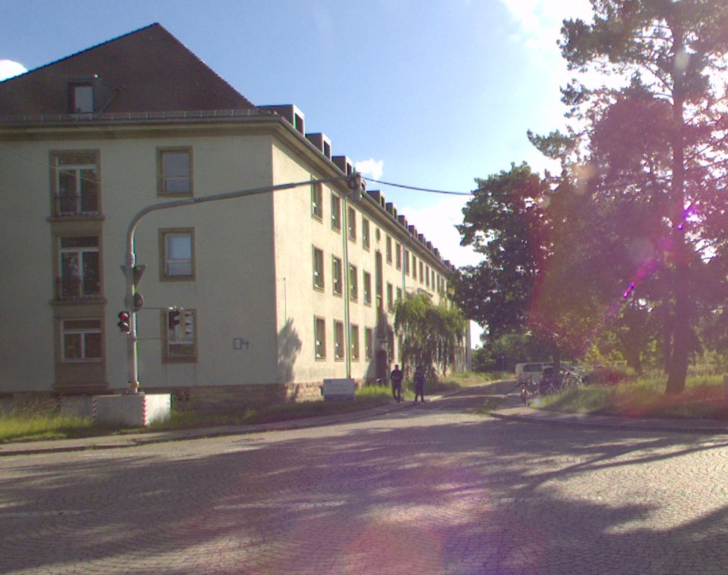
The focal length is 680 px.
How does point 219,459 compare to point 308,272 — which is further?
point 308,272

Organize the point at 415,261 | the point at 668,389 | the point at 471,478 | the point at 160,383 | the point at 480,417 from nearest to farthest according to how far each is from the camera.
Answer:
the point at 471,478 → the point at 480,417 → the point at 668,389 → the point at 160,383 → the point at 415,261

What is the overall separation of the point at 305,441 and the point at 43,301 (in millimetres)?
21359

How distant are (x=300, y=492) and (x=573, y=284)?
15.5 meters

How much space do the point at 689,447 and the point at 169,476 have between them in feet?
27.3

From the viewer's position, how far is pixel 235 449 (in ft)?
49.9

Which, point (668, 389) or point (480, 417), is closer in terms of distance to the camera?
point (480, 417)

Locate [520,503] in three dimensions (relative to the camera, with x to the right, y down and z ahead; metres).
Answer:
(1.70, 2.34, 7.19)

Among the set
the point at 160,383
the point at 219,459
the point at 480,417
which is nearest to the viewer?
the point at 219,459

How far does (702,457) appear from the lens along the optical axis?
9249 mm

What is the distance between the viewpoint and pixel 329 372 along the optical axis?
122 ft

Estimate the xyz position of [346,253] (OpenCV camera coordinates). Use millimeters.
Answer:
(-548, -1828, 40929)

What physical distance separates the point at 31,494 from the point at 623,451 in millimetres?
8584

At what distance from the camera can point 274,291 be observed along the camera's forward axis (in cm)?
3131

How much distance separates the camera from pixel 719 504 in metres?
6.30

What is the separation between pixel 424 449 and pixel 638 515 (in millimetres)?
6559

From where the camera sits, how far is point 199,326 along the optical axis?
31.8 metres

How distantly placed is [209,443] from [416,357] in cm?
3403

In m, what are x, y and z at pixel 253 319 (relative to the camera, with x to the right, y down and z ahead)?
(-4.21, 1.43, 31.27)

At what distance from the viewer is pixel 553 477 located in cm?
852

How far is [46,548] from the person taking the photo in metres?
7.16

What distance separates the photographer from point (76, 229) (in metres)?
33.9

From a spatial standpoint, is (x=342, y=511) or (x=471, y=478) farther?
(x=471, y=478)
